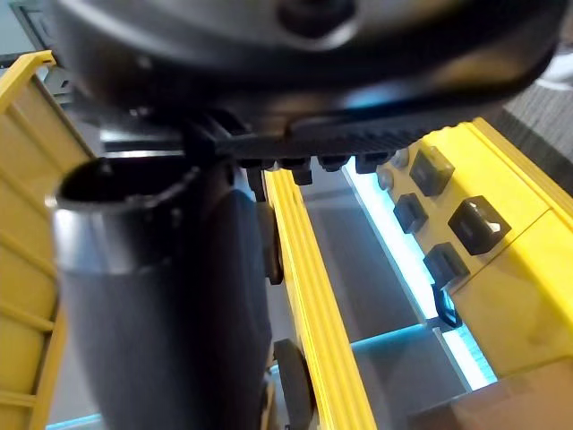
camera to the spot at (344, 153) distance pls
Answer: 7.5 cm
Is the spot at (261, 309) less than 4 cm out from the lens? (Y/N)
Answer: N
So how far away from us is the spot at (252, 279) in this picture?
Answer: 6.1 cm
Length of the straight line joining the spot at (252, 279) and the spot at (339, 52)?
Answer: 4.8 cm
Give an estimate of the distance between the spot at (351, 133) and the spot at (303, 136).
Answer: 1.1 cm
